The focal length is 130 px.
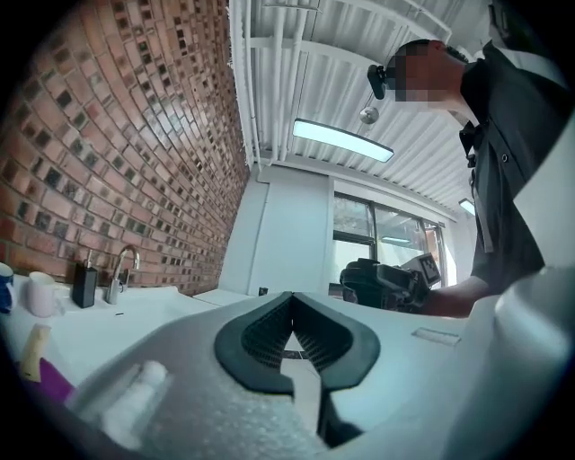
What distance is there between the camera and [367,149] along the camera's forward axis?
1.296 metres

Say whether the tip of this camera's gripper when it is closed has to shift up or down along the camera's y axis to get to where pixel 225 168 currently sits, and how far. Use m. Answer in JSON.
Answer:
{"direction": "up", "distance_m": 0.623}

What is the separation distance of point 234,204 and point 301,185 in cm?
103.9

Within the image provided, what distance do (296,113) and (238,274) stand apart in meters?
2.137

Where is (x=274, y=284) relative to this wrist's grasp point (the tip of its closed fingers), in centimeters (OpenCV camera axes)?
(-18.6, 65.5, 146.6)

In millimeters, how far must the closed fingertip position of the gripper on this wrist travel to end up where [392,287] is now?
184

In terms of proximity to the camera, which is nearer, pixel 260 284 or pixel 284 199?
pixel 260 284

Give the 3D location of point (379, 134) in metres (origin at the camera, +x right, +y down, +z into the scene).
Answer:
(1.226, -1.250, 1.437)

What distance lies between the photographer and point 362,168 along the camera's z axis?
2116mm

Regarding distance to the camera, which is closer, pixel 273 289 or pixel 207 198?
pixel 207 198

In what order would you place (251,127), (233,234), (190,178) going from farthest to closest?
(233,234), (251,127), (190,178)

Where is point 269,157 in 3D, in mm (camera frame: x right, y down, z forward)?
(-303, -1092, 2020)

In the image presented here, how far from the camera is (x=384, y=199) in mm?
2314

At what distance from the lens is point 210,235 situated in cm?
118.4

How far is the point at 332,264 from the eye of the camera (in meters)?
2.065

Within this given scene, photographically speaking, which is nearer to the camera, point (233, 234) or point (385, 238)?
point (233, 234)

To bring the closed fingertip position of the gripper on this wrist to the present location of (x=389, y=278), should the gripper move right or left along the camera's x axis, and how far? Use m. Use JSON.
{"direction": "right", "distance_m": 0.148}

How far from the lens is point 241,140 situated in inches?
54.02

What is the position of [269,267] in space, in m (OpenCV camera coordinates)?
(-0.247, 0.509, 1.635)

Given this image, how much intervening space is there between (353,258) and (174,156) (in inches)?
98.29

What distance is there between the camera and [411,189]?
7.247 feet

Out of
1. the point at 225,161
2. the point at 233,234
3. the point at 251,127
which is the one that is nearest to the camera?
the point at 225,161

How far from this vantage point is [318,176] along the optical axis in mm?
2176

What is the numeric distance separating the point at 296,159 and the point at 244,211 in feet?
3.820

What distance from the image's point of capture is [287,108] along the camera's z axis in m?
1.179

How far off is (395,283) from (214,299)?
1.332m

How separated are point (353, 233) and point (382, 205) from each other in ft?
3.360
